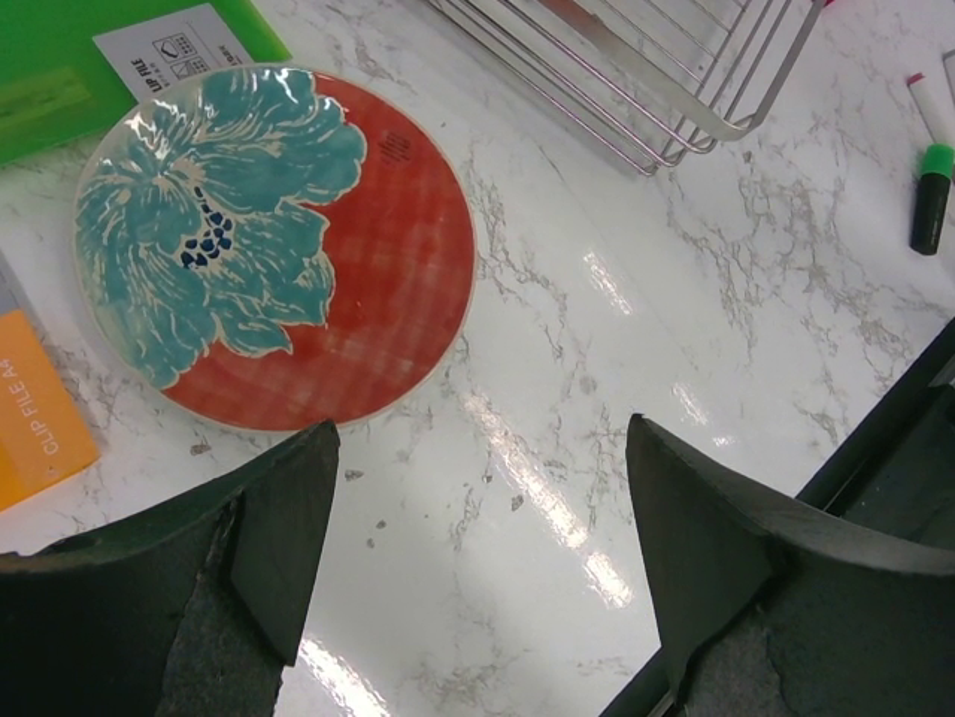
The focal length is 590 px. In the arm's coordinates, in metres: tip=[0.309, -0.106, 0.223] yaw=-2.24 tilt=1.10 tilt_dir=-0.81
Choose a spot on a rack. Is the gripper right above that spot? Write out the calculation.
Rack: pixel (661, 78)
Where the gripper would land: (390, 459)
Error right in the picture ≈ 0.131 m
Error up in the picture ≈ 0.205 m
Picture right, in the arm's axes = (cos(yaw), sin(yaw)) = (cos(-2.24), sin(-2.24)) = (-0.620, -0.784)
Picture up, in the arm's axes = (-sin(yaw), cos(yaw)) = (0.784, -0.620)
Move = error right × picture right + error up × picture up = 0.131 × (-0.620, -0.784) + 0.205 × (0.784, -0.620) = (0.080, -0.230) m
Target = tip + move = (0.309, -0.106) + (0.080, -0.230) = (0.389, -0.336) m
Distance to move = √(0.080² + (-0.230)²) = 0.244 m
Lined up (within 0.02 m)? 0.244 ≥ 0.02, so no
